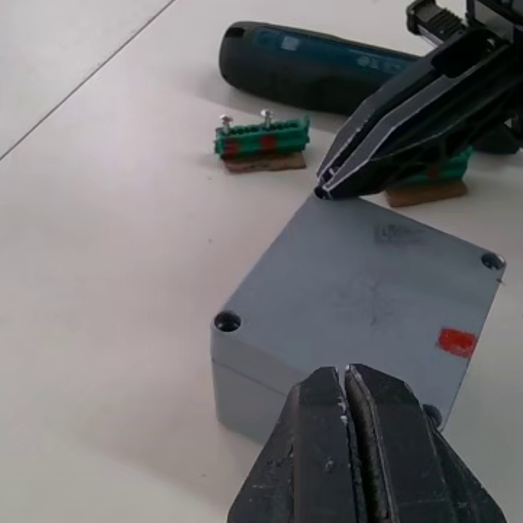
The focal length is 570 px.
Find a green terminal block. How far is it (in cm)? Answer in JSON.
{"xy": [268, 138], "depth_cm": 27.4}
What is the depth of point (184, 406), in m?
0.205
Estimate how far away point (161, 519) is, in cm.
18.2
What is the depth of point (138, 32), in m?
0.347
